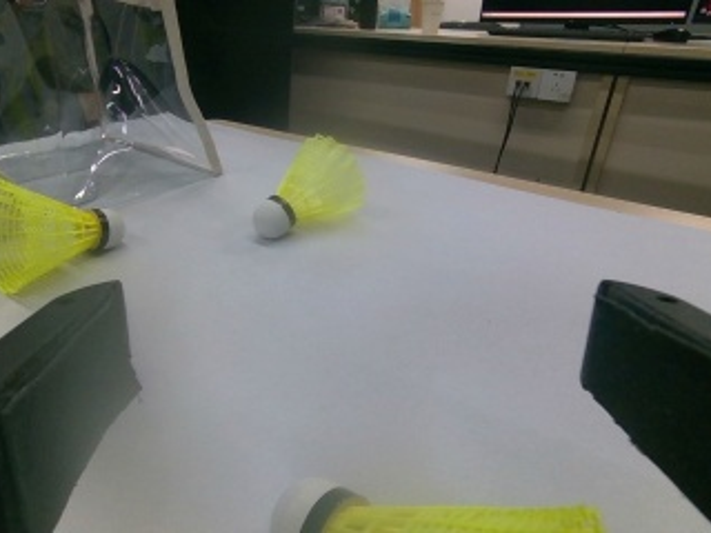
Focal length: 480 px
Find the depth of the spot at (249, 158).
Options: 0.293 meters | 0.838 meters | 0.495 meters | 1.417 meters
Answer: 0.495 meters
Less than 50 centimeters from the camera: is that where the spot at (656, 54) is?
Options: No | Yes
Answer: No
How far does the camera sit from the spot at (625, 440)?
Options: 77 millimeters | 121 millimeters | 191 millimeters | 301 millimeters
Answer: 191 millimeters
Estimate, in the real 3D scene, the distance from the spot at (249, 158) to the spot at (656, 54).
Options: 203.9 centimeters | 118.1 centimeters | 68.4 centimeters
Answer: 118.1 centimeters
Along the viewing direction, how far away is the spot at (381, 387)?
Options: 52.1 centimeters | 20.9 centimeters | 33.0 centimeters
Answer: 20.9 centimeters
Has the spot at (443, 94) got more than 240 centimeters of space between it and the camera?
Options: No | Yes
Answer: No
